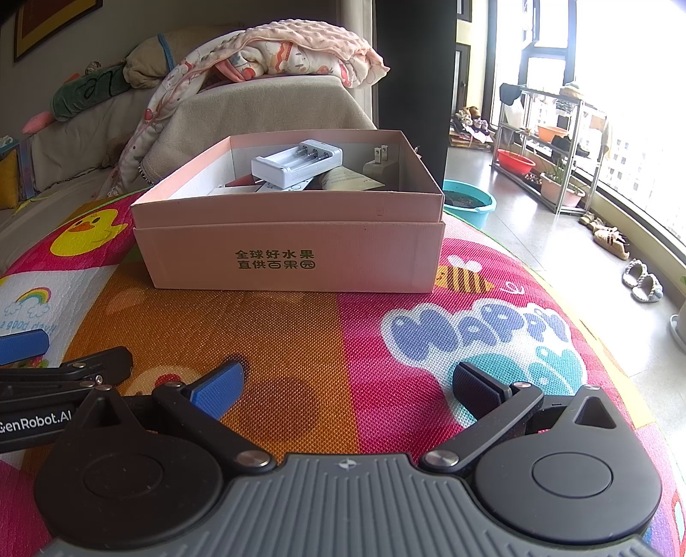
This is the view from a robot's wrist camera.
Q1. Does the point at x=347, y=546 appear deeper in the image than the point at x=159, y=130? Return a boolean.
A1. false

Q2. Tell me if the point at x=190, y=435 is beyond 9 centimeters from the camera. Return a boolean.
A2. false

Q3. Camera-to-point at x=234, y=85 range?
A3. The range from the camera to the point at x=234, y=85 is 37.7 centimeters.

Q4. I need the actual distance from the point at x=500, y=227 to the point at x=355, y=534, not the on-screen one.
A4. The estimated distance from the point at x=355, y=534 to the point at x=500, y=227 is 170.5 centimeters.

